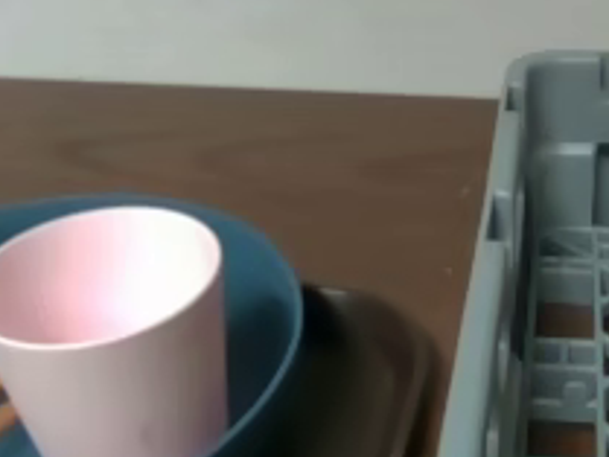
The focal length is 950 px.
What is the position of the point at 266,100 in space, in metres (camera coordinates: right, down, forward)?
(-0.022, -0.083, 0.625)

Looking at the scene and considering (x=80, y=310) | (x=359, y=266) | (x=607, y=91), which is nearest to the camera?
(x=80, y=310)

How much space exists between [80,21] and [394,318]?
1.184 ft

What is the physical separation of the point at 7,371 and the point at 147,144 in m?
0.32

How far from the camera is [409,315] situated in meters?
0.41

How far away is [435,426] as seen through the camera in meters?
0.34

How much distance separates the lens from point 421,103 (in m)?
0.60

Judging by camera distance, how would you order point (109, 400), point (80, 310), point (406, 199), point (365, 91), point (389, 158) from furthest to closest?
point (365, 91), point (389, 158), point (406, 199), point (80, 310), point (109, 400)

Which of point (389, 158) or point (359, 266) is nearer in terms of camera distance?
point (359, 266)

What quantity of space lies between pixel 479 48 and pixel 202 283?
338mm

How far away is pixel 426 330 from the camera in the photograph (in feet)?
1.30

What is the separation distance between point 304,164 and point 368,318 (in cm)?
16.2

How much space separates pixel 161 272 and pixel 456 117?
0.989 ft

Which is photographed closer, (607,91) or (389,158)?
(607,91)

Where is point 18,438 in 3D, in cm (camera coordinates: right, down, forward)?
(-9.9, 7.4, 35.3)

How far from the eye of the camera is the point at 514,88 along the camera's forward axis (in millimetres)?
355

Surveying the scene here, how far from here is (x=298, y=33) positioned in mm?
608

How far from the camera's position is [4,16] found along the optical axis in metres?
0.67

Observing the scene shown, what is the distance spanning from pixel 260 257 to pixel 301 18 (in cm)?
27.2

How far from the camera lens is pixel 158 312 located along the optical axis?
32.2 centimetres

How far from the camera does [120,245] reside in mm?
322

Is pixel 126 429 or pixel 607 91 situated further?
pixel 607 91

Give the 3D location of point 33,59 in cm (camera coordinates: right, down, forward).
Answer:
(-18.1, -11.6, 67.9)
